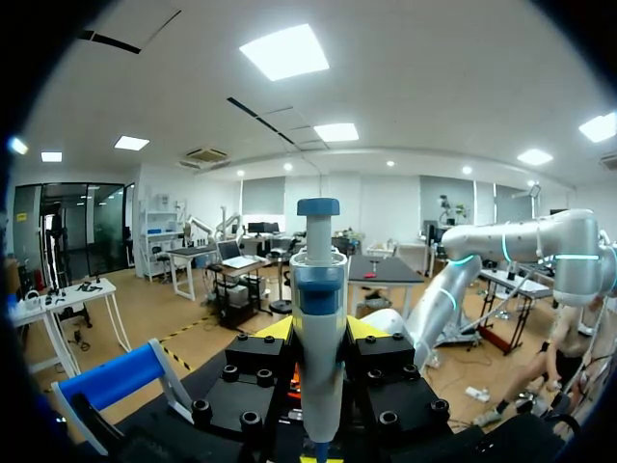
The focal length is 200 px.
What's the camera's distance to the spot at 198,324? Round it.
The photo places the spot at 198,324 at a depth of 204 centimetres.
Work out how far the spot at 418,149 is from the camera's viewpoint. Round it.
The spot at 418,149 has a depth from the camera of 314 centimetres.
Using depth, how far is the spot at 300,133 from the spot at 214,199? Round it.
The 3D distance between the spot at 300,133 and the spot at 214,199 comes to 363 centimetres.
Estimate the camera's range to the spot at 214,199. Round it.
The distance between the lens and the spot at 214,199 is 532 centimetres.
Which of these two is further from the camera: the spot at 187,134, the spot at 406,197?
In this photo, of the spot at 187,134 and the spot at 406,197, the more distant one is the spot at 406,197.
is the camera less than 600 centimetres away from the spot at 169,298
Yes
